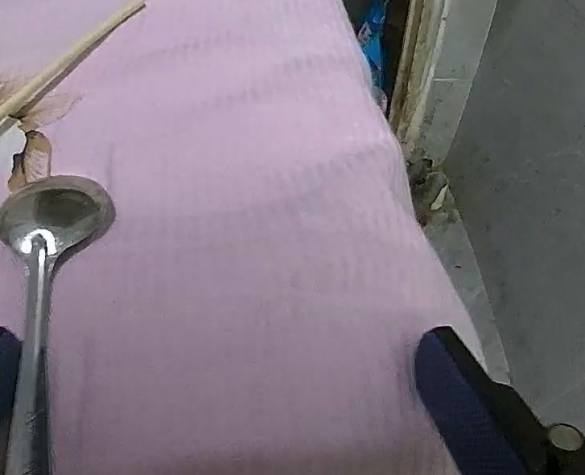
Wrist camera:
depth of the spoon seen at [38, 294] ... 12 centimetres
depth to the surface at [168, 136] ... 16 centimetres
camera range to the surface at [392, 103] ... 104 centimetres
additional distance the surface at [436, 267] beyond the surface at [533, 445] ... 7 centimetres
the surface at [157, 245] depth from viewpoint ... 14 centimetres
the surface at [352, 11] or the surface at [487, 411] nearer camera ... The surface at [487, 411]
